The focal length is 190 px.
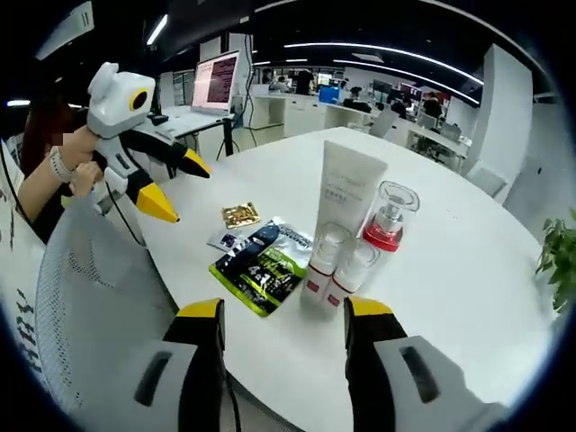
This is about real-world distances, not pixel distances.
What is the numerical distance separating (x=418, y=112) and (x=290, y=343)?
4355 mm

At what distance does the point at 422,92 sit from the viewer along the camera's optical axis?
2.873m

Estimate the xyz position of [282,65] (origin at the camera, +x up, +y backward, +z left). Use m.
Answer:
(4.242, -4.093, 0.091)

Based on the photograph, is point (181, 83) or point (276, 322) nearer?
point (276, 322)

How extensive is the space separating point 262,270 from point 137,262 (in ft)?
0.759

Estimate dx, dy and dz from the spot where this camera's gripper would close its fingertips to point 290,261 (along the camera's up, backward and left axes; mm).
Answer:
(-12, -154, 4)

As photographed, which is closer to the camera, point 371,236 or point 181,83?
point 371,236

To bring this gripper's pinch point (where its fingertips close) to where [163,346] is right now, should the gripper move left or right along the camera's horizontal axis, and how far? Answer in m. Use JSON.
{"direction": "left", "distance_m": 0.062}

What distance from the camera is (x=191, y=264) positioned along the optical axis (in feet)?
0.885

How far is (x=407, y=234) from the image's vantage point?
0.339 metres

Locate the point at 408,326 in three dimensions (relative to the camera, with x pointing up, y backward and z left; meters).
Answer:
(-0.154, -0.193, -0.172)

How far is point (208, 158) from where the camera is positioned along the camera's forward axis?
6.610 feet

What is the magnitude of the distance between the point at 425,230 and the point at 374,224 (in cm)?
30.6

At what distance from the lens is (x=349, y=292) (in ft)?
0.525

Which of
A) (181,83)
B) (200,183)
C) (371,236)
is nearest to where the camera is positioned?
(371,236)

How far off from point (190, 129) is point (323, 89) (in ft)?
8.412

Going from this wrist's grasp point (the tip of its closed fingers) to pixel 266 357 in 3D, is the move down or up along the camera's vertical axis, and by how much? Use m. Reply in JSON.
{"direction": "down", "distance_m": 0.106}

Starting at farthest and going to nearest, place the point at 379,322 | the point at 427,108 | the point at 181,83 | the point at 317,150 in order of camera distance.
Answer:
the point at 181,83 > the point at 427,108 > the point at 317,150 > the point at 379,322

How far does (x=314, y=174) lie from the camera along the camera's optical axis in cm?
51.5

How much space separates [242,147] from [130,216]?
97.86 inches

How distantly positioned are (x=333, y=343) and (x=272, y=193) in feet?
1.089

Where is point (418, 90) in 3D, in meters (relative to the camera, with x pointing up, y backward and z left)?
(2.992, -2.922, -3.141)

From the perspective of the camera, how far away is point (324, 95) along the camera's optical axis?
2329 mm

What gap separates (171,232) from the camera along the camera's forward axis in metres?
0.320

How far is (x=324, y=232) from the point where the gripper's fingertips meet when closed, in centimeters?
6.4

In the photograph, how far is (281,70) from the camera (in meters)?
4.053

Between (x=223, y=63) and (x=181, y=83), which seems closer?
(x=223, y=63)
